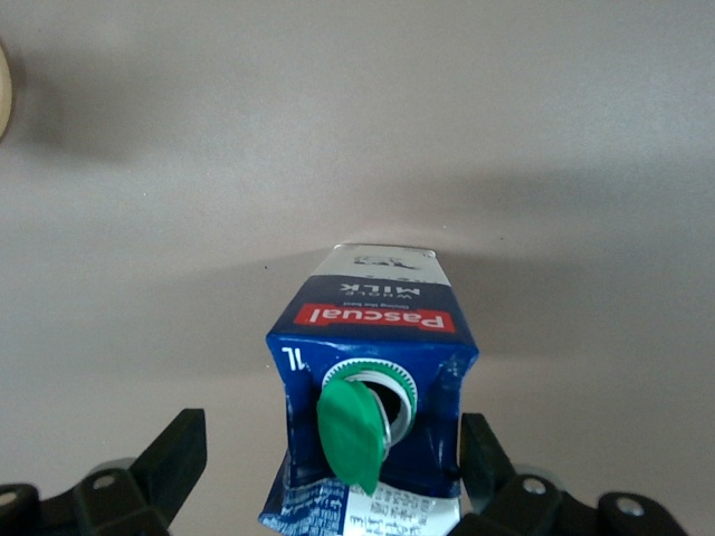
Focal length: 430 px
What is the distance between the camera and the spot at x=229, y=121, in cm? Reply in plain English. From where the picture was taken, the spot at x=229, y=121 is about 30.9 centimeters away.
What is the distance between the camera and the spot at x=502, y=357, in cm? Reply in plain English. From where the picture was taken, the spot at x=502, y=357 is about 34.1 centimeters away.
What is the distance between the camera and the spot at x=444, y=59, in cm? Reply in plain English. From where the picture was taken, the spot at x=444, y=59 is about 29.3 centimeters away.
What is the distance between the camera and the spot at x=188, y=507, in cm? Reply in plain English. From where the picture was taken, the spot at x=188, y=507 is about 38.7 centimeters away.
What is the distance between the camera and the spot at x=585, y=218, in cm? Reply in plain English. From where the picture was taken, the spot at x=585, y=218 is about 31.3 centimeters away.
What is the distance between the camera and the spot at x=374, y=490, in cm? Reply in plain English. From where the picture was taken, the spot at x=374, y=490 is about 13.0 centimeters away.
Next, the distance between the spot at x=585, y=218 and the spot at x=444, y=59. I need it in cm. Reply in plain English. The distance separating the spot at x=585, y=218 and the spot at x=444, y=59 is roughly 15.1 centimeters.
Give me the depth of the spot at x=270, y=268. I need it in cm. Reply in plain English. The spot at x=270, y=268 appears at a camera distance of 33.3 centimeters.
